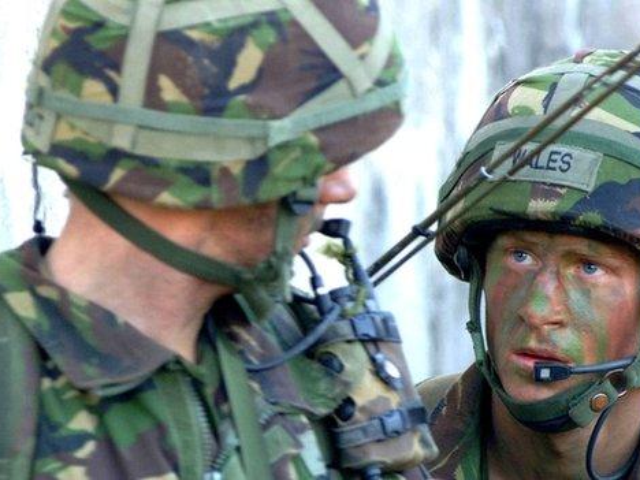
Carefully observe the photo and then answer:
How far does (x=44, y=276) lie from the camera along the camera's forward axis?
17.4 ft

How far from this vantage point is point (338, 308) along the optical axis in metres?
5.81

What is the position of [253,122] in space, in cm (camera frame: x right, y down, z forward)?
(-9, -17, 518)

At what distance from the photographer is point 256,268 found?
5.36 metres

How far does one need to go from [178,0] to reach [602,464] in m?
2.98

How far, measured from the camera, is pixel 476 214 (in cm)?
754

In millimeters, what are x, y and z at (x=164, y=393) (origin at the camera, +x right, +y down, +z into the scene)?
(-224, 221, 5307)

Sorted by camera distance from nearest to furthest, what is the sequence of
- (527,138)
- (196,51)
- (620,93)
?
1. (196,51)
2. (527,138)
3. (620,93)

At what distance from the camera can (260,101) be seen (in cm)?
518

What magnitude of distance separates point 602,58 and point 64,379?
9.85 ft

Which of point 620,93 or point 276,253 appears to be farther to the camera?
point 620,93

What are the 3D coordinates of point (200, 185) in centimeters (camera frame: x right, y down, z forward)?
(-17, -8, 519)

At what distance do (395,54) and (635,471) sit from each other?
8.69 ft

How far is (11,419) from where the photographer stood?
5.02 meters

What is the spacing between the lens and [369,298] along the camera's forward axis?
590 cm

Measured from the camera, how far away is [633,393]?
7.93 m

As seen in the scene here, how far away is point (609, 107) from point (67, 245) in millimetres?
2449

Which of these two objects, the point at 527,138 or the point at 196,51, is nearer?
the point at 196,51

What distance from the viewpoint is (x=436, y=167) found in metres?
15.9

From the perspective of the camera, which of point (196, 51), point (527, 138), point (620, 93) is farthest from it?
point (620, 93)

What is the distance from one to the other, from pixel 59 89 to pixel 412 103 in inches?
417

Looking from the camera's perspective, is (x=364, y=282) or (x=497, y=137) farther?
(x=497, y=137)

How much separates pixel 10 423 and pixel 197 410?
0.41 meters
